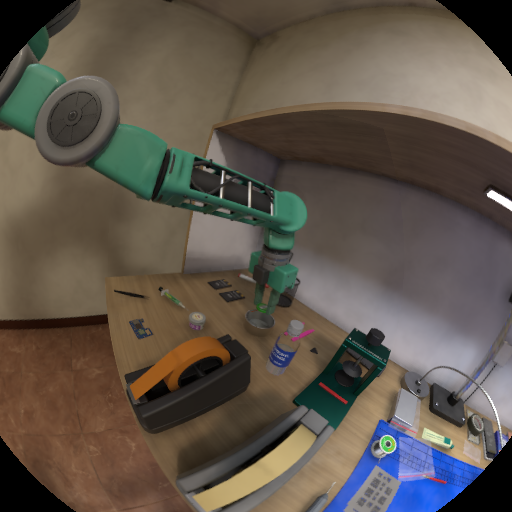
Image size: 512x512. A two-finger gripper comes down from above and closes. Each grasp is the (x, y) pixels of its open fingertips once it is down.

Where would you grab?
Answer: [[184, 322], [208, 325]]

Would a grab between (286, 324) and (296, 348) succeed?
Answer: Yes

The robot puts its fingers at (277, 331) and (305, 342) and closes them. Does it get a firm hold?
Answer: Yes

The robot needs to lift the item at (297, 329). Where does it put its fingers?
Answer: [[280, 330], [302, 340]]

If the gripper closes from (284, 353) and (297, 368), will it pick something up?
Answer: No

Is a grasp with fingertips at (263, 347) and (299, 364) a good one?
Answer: Yes

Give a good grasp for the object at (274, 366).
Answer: [[265, 351], [294, 364]]

